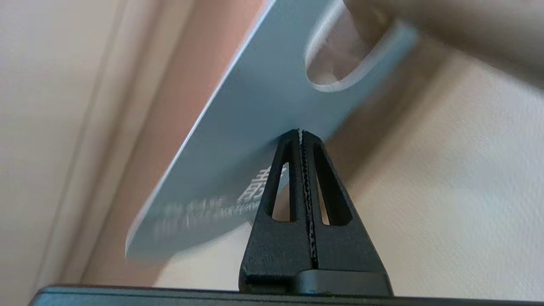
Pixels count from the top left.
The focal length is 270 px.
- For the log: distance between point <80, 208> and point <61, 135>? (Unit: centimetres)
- 20.5 centimetres
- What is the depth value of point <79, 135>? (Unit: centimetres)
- 45.7 centimetres
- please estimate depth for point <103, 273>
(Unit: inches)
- 26.4 inches
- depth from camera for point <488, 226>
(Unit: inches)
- 4.9 inches
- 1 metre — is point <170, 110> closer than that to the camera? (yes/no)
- Yes
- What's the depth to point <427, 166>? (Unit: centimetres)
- 14.2 centimetres
